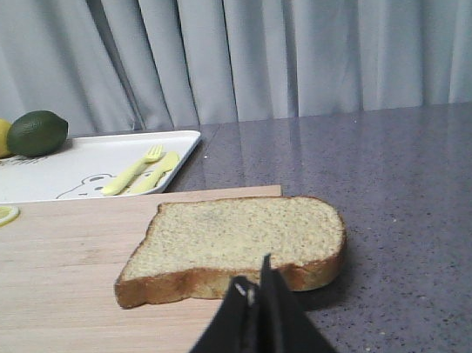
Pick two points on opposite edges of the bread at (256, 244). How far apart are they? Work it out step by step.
Physical size: about 14.0 cm
Opposite edges: (130, 257), (346, 235)
Size in the image = sqrt((346 - 130)^2 + (257 - 235)^2) = 217 px
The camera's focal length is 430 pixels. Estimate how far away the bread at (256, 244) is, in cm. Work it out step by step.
Depth = focal length * physical size / size in the image = 430 * 14.0 / 217 = 27.7 cm
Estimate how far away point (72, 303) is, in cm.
26.8
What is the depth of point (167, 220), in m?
0.327
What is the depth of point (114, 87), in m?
0.750
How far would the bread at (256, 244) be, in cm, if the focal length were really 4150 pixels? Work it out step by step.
Depth = focal length * physical size / size in the image = 4150 * 14.0 / 217 = 267.7 cm
